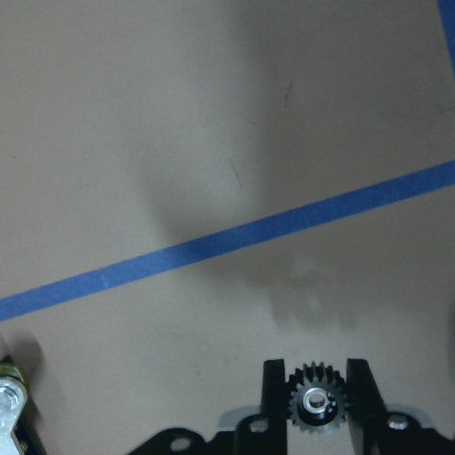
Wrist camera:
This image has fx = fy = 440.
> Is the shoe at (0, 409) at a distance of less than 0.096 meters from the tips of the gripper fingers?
No.
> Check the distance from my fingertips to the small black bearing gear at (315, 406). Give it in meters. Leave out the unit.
0.008
